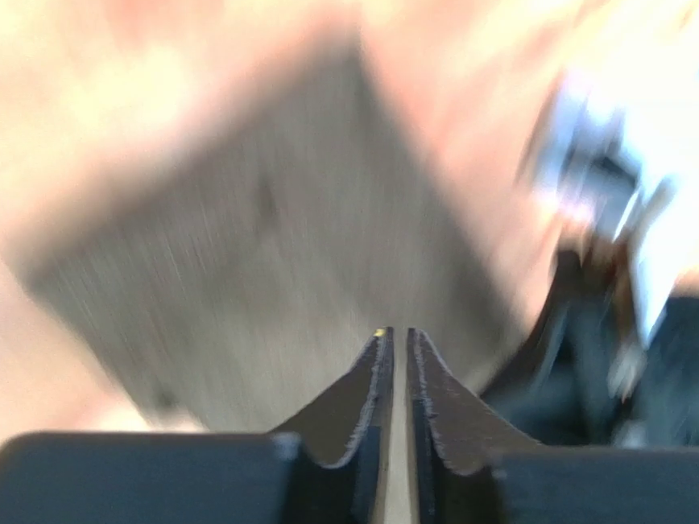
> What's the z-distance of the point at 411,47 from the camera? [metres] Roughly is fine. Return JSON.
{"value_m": 0.24}
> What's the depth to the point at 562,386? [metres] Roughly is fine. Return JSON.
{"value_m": 0.20}
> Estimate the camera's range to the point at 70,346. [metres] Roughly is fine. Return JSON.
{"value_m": 0.20}
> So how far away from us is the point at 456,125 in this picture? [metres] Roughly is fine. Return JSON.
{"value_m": 0.26}
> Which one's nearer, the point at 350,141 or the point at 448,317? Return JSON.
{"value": "point at 350,141"}
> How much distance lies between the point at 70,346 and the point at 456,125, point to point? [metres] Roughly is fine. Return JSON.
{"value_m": 0.19}
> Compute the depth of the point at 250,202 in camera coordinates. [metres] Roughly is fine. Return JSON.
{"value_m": 0.22}
